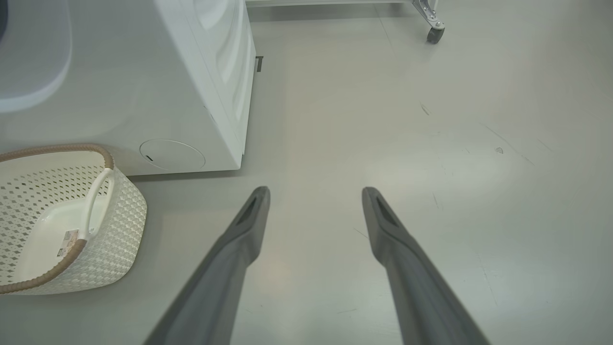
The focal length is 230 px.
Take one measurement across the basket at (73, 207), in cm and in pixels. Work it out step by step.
Real size ≈ 24.4 cm
Edges: (73, 144), (73, 291)
Apparent size = 291 - 144 = 147 px
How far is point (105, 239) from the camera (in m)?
0.350
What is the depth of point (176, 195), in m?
0.518
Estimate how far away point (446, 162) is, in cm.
54.1
